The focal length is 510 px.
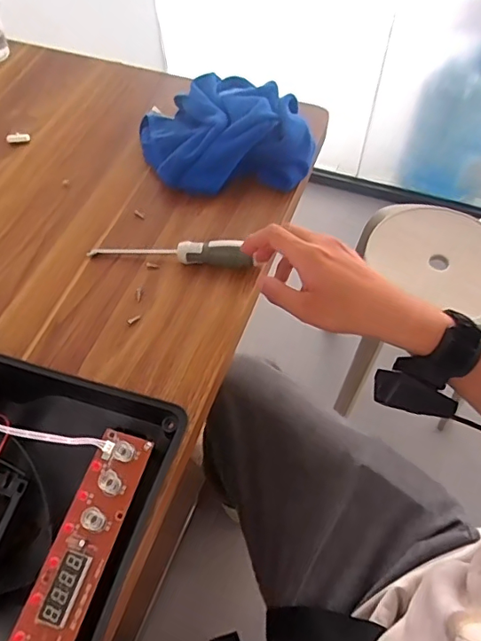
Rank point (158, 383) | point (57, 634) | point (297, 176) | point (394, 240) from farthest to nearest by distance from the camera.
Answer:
point (394, 240) > point (297, 176) > point (158, 383) > point (57, 634)

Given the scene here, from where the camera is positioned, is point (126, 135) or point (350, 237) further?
point (350, 237)

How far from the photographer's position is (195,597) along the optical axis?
1.045 metres

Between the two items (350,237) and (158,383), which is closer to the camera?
(158,383)

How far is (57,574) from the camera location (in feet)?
1.101

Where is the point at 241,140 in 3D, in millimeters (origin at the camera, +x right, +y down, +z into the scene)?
(1, -200, 555)

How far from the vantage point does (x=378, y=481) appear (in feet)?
1.774

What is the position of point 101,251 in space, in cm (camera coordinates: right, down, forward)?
(-14.7, -7.4, 53.3)

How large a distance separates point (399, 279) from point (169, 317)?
52.1 centimetres

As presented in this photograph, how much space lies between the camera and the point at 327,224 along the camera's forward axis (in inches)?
62.55

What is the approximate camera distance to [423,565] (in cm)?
48.3

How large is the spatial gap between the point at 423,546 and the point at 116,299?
386mm

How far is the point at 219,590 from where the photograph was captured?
3.479 feet

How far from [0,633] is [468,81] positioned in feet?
4.593

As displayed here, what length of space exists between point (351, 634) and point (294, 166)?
1.540ft

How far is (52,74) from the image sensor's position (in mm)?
724

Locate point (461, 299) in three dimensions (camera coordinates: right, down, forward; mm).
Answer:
(370, -37, 850)

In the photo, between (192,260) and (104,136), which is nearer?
(192,260)

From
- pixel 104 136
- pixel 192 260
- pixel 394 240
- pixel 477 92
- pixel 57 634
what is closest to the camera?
pixel 57 634

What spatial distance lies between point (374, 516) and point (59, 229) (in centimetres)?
46.3

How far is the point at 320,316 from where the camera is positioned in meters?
0.422

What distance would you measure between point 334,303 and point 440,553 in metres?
0.274

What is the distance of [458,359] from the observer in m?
0.411
